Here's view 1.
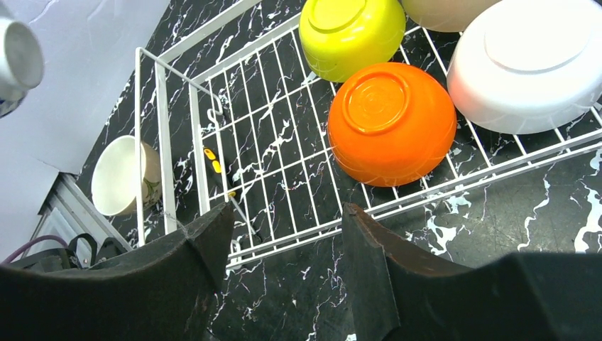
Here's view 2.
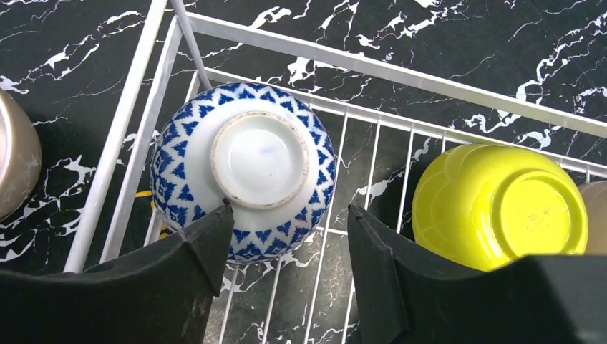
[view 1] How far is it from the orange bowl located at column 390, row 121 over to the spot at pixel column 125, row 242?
about 0.459 m
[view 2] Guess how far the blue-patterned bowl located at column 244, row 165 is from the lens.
about 0.149 m
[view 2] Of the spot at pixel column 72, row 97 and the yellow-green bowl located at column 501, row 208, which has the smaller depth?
the yellow-green bowl located at column 501, row 208
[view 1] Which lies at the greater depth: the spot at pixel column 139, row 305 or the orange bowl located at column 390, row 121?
the orange bowl located at column 390, row 121
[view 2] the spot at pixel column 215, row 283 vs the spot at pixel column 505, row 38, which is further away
the spot at pixel column 505, row 38
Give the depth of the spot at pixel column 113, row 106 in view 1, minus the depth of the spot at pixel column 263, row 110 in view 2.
0.439 m
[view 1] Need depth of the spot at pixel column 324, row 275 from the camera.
about 0.334 m
